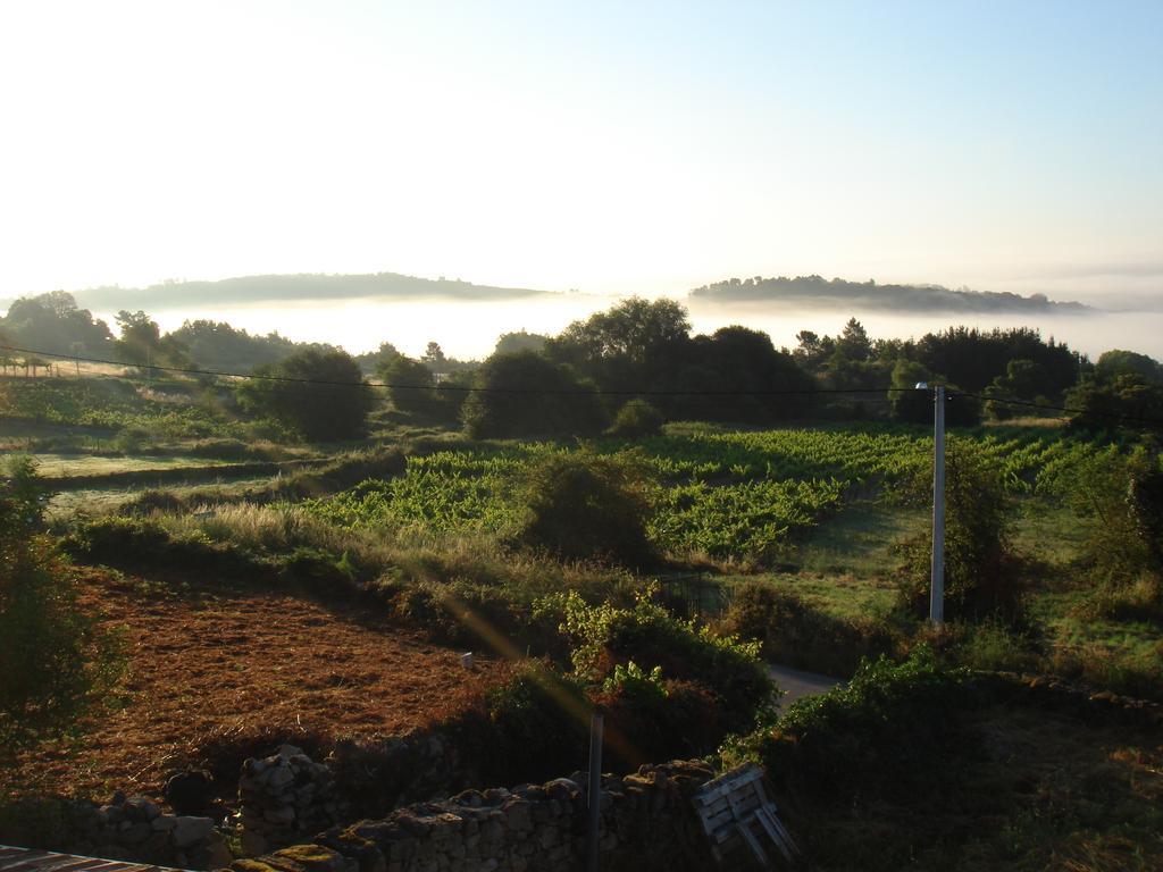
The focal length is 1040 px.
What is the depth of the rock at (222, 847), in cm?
727.3
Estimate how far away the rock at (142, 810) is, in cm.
737.5
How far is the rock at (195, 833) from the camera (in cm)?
723.4
